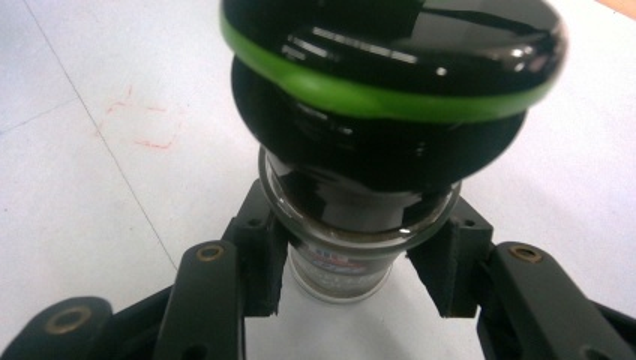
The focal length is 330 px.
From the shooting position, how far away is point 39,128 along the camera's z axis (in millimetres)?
170

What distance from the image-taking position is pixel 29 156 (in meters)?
0.162

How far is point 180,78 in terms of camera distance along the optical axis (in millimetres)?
186

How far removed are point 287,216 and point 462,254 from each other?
0.040 m

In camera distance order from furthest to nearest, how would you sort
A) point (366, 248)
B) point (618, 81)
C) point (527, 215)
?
point (618, 81) → point (527, 215) → point (366, 248)

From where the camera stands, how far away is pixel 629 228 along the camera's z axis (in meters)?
0.140

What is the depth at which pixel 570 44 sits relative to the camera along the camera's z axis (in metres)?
0.195

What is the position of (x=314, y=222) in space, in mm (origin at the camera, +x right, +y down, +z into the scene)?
(-1, 9, 66)

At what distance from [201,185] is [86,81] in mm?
103

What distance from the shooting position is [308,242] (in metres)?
0.069

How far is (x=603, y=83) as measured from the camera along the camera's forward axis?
0.590 ft

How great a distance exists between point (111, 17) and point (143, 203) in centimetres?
14.5

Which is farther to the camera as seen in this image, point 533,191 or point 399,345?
point 533,191

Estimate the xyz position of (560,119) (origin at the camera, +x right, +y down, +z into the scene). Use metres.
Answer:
(0.127, -0.031, 0.169)

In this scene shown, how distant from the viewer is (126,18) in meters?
0.212

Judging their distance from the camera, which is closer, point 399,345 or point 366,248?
point 366,248

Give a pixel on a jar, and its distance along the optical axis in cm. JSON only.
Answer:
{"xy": [360, 186], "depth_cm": 5.1}

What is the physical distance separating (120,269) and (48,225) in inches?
1.68
